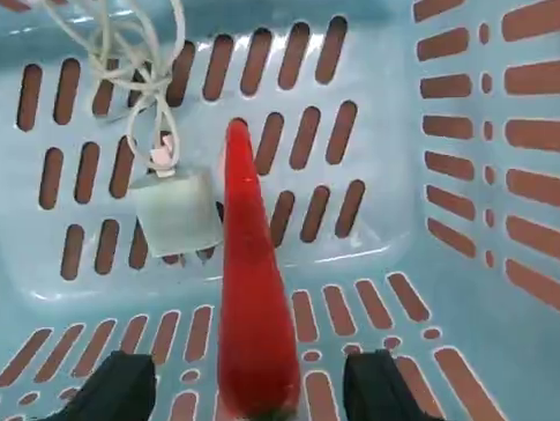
The basket walls @ (509, 169) is at a depth of 178 millimetres.
The whitish charger @ (176, 213) is at a depth of 249 millimetres.
The spot at (54, 271) is at a depth of 279 millimetres.
The spot at (410, 261) is at a depth of 270 millimetres.
The spot at (441, 397) is at a depth of 172 millimetres.
The spot at (46, 93) is at a depth of 255 millimetres.
